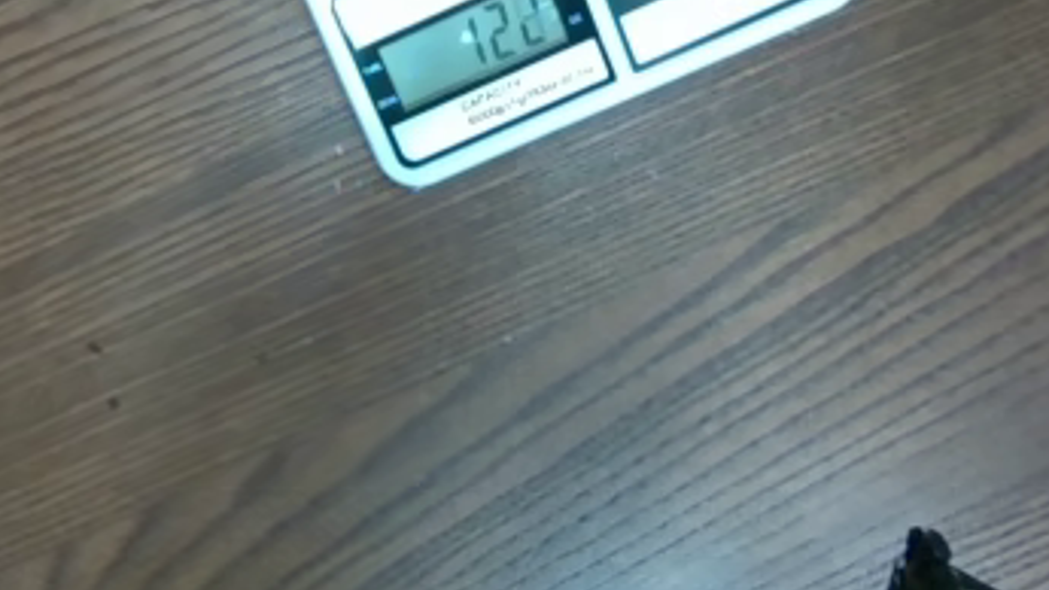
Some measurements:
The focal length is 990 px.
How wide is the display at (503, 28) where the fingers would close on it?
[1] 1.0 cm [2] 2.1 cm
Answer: [2] 2.1 cm
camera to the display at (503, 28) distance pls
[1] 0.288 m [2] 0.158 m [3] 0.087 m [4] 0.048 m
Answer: [1] 0.288 m
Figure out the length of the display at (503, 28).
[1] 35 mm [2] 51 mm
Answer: [2] 51 mm
